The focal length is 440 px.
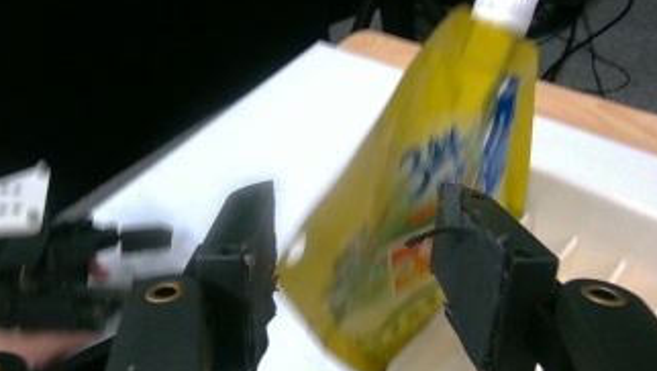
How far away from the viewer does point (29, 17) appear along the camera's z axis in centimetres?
90.3

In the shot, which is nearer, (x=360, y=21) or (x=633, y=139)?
(x=633, y=139)

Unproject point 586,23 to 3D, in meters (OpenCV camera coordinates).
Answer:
(1.040, -0.654, 1.843)

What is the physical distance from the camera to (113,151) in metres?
1.17

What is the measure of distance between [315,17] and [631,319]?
1.49 m

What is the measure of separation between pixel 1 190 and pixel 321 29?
133.1cm

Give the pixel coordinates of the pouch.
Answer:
[431, 170]

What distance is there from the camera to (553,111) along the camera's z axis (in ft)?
1.47

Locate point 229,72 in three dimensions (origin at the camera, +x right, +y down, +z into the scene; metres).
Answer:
(-0.293, -0.333, 1.305)

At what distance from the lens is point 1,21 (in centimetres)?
87.2

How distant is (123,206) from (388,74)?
1.049 ft

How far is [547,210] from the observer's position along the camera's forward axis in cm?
26.2

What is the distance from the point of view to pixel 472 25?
160mm

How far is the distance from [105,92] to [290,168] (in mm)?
856

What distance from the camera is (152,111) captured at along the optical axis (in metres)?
1.19

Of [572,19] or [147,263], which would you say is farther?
[572,19]

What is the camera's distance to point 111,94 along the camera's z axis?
109.4 centimetres

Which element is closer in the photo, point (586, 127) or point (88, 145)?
point (586, 127)
